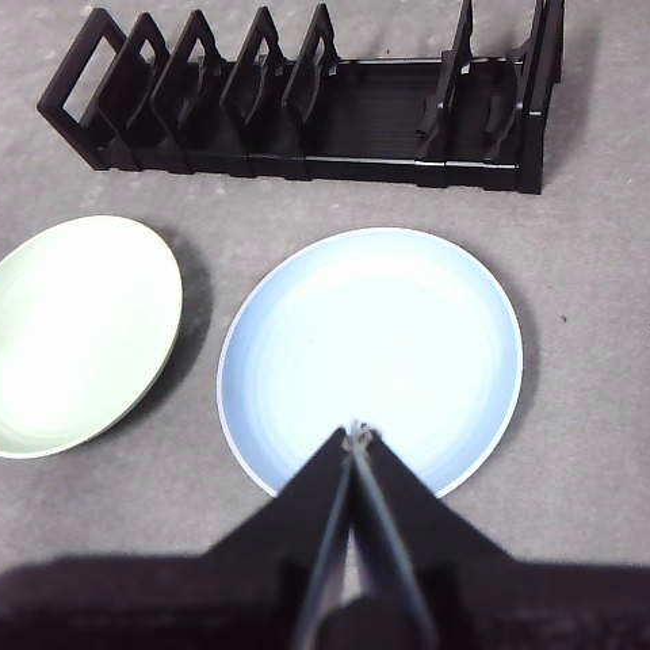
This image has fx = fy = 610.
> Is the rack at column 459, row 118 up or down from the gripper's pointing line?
To aim directly at the rack at column 459, row 118, the end effector must shift, in its own frame, up.
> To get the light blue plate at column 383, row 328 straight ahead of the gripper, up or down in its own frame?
To aim directly at the light blue plate at column 383, row 328, the end effector must shift, in its own frame, down.
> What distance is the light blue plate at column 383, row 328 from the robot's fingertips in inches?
The separation between the fingertips and the light blue plate measures 11.9 inches.
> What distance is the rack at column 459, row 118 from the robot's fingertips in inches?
The separation between the fingertips and the rack at column 459, row 118 measures 16.1 inches.
